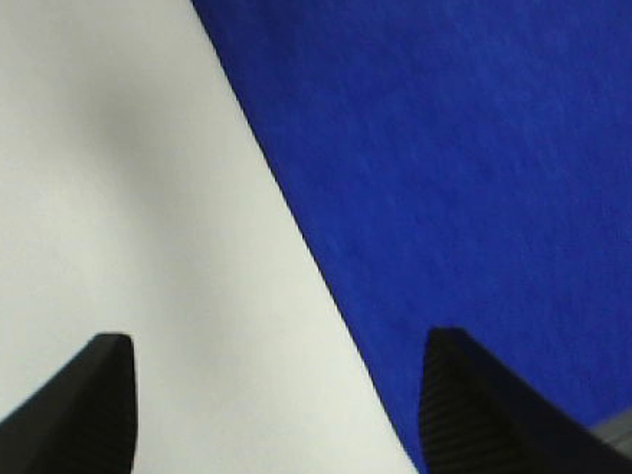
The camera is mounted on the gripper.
<question>Next: depth of point x=127, y=62 minus depth of point x=457, y=464. Roughly is fine.</question>
<answer>The gap is 16 cm.</answer>
<question>Distance of point x=523, y=271 from the lens? Roughly is fine.</question>
<answer>32 cm, roughly.</answer>
<question>What's the depth to point x=291, y=300? Roughly is fine.</question>
<answer>31 cm.</answer>
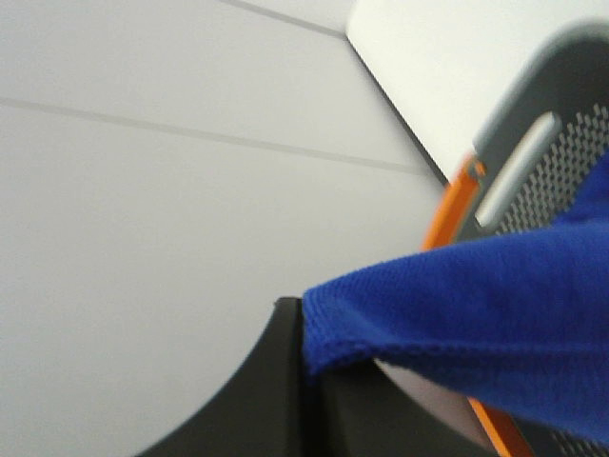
<question>Next: depth of point x=226, y=201 minus depth of point x=363, y=341. Roughly is fine.</question>
<answer>The gap is 41 cm.</answer>
<question>Distance of point x=324, y=376 from the lens? Roughly is fine.</question>
<answer>8 cm, roughly.</answer>
<question>What's the depth to point x=193, y=244? Roughly is fine.</question>
<answer>45 cm.</answer>
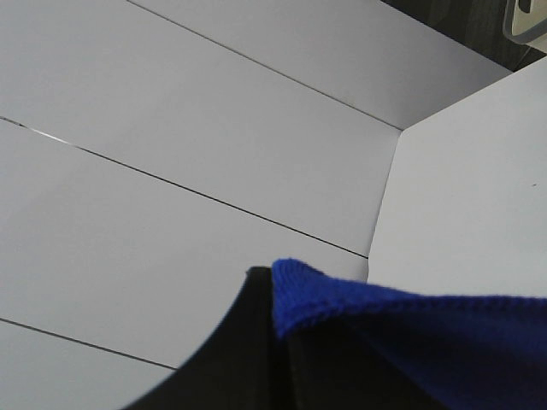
<question>Distance of point x=107, y=358 from the lens? Roughly is fine.</question>
<answer>95 cm, roughly.</answer>
<question>What's the depth to point x=131, y=131? Roughly is fine.</question>
<answer>103 cm.</answer>
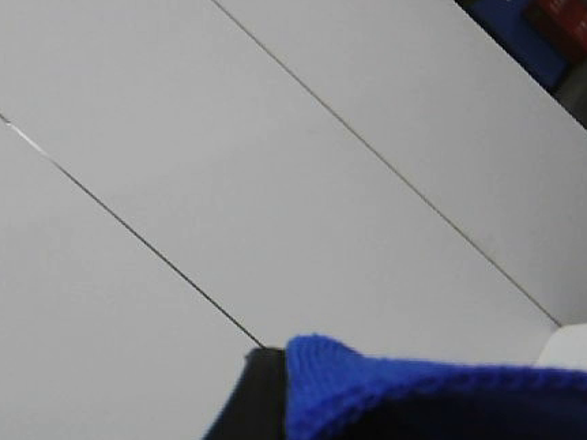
<question>Distance of point x=155, y=78 from the lens? Roughly is fine.</question>
<answer>110 cm, roughly.</answer>
<question>What's the depth to point x=416, y=307? Roughly is fine.</question>
<answer>116 cm.</answer>
